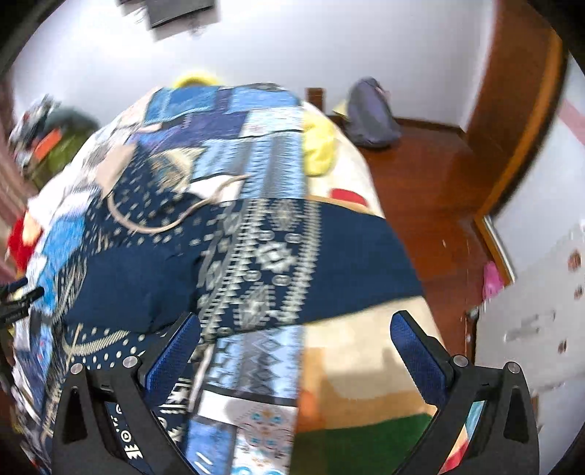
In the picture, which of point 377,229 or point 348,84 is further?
point 348,84

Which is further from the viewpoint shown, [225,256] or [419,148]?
[419,148]

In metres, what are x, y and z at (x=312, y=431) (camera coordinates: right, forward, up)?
(0.017, 0.139, -0.165)

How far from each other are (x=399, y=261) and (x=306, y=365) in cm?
17.3

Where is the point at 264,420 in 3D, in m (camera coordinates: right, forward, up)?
(-0.023, 0.139, -0.150)

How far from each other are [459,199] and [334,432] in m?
1.345

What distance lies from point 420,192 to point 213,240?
45.45 inches

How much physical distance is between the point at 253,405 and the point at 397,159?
4.672ft

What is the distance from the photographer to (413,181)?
1111 millimetres

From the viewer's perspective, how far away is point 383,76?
117.1 centimetres

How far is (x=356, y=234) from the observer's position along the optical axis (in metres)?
0.258

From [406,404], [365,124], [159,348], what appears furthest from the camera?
[365,124]

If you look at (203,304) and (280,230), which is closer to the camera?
(203,304)

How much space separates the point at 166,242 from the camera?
27.6 centimetres

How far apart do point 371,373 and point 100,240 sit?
0.452 m

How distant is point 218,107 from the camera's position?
1.788 ft

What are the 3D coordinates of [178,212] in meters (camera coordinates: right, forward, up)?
(-0.161, 0.288, 0.036)

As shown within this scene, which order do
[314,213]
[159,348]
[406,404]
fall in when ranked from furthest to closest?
[314,213]
[406,404]
[159,348]

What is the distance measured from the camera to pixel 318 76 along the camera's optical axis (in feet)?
3.895

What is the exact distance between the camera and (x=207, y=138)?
0.413m

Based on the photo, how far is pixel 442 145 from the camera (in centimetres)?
136.0

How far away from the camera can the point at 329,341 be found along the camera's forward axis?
0.183 metres

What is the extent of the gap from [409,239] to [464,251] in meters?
0.300
